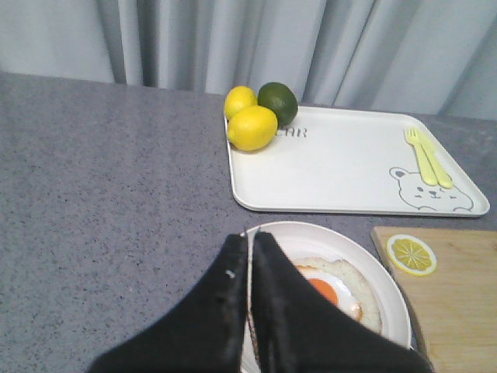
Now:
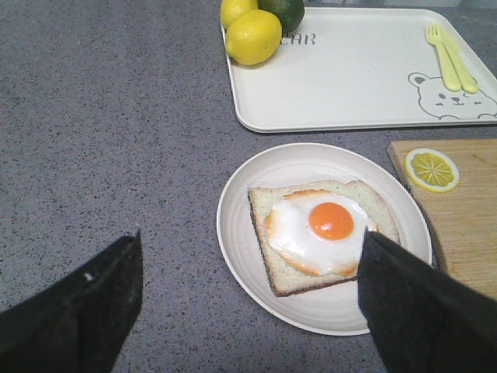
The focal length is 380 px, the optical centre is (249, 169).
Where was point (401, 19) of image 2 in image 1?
[382, 121]
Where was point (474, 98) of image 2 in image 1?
[450, 193]
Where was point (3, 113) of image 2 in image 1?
[18, 178]
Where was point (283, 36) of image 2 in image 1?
[279, 128]
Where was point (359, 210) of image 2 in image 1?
[344, 288]
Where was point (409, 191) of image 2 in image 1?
[390, 273]
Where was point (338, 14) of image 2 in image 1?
[327, 113]
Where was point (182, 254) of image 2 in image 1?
hidden
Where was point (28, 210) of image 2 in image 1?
[28, 269]
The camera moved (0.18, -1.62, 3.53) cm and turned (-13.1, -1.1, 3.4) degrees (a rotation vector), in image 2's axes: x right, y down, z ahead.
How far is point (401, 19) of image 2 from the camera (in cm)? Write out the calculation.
In image 1: (382, 121)
Lens distortion: small
With the camera's turn undone = (382, 121) rotated by (13.1, 1.1, -3.4) degrees = (393, 19)
Shift in x = 393 - 401 = -8 px, too small to triangulate
Depth by eye ≈ 64.0 cm
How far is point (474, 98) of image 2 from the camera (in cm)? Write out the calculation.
In image 1: (450, 193)
Lens distortion: small
With the camera's turn undone = (450, 193) rotated by (13.1, 1.1, -3.4) degrees = (461, 93)
Shift in x = 461 - 474 = -13 px
Pixels from centre = 461 - 249 = 212 px
Depth = (focal length × move right - pixels from centre × move ahead) / shift = (380 × 0.18 - 212 × 3.53) / (-13) = (68.4 - 748.36) / (-13) = -679.96 / (-13) = 52.3 cm
